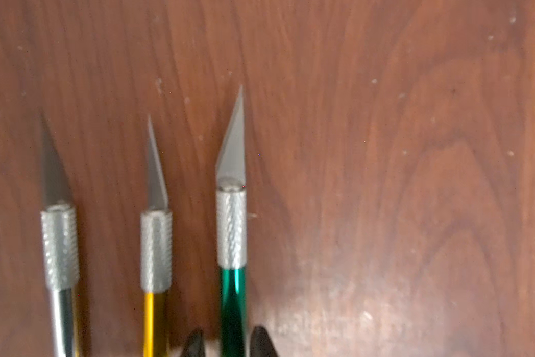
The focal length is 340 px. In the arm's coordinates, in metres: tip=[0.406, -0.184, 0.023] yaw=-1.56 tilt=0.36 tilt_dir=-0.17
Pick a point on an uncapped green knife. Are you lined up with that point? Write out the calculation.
Uncapped green knife: at (232, 293)
Where the gripper would land: (230, 330)
Error right in the image: about 0.001 m
Error up in the image: about 0.010 m
Image right, in the arm's axes = (cos(yaw), sin(yaw)) = (cos(-1.56), sin(-1.56)) = (0.011, -1.000)
Image up, in the arm's axes = (-sin(yaw), cos(yaw)) = (1.000, 0.011)
Move = error right * image right + error up * image up = 0.001 * (0.011, -1.000) + 0.010 * (1.000, 0.011) = (0.010, -0.001) m
Goal = tip + move = (0.406, -0.184) + (0.010, -0.001) = (0.416, -0.185) m
Length of the move = sqrt(0.010^2 + (-0.001)^2) = 0.010 m
Lined up (within 0.02 m)? 0.010 < 0.02, so yes
